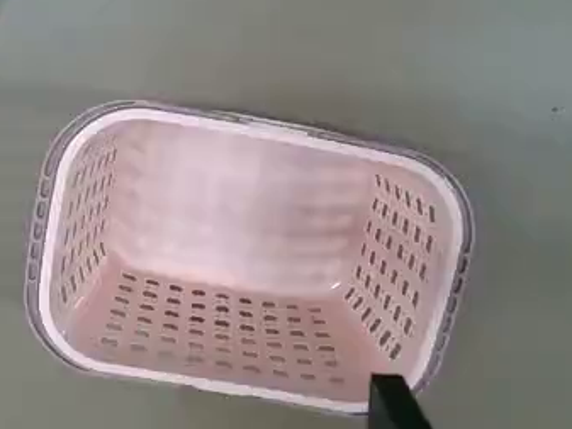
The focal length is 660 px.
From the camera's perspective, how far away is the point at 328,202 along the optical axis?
2.056ft

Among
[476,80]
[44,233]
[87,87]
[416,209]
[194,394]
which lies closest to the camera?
[44,233]

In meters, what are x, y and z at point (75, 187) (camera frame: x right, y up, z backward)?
(-0.151, 0.020, -0.459)

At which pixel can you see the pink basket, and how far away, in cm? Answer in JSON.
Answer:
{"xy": [248, 253], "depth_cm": 63.1}

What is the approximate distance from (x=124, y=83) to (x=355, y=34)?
215mm

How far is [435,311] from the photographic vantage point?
0.485 metres

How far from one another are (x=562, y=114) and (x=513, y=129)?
4.8 cm

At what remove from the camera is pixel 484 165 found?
2.120 ft

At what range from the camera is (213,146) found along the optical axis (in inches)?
23.60

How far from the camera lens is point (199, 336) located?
0.542 metres

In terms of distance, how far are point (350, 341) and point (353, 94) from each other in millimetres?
222

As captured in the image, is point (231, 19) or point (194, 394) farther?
point (194, 394)

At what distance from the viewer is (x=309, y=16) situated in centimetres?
59.0

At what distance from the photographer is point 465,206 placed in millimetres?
465

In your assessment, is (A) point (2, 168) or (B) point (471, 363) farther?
(B) point (471, 363)

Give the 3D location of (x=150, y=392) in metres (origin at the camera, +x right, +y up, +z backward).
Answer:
(-0.137, -0.178, -0.662)

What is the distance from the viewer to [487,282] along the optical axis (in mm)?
677

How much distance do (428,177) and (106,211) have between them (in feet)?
0.955
